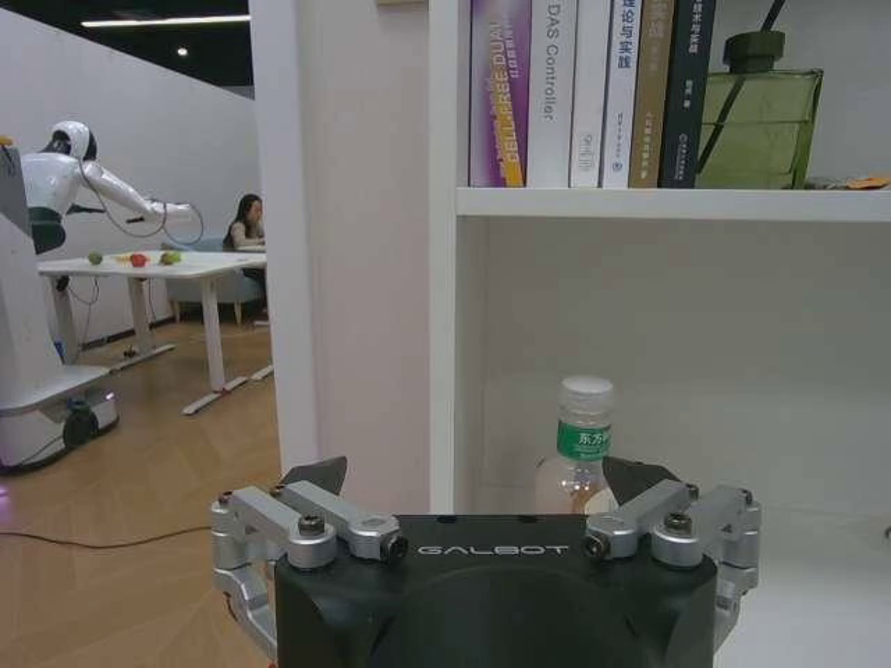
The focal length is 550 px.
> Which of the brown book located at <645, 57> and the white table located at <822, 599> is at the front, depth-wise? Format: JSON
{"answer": "brown book"}
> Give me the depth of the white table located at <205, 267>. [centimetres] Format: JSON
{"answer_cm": 303}
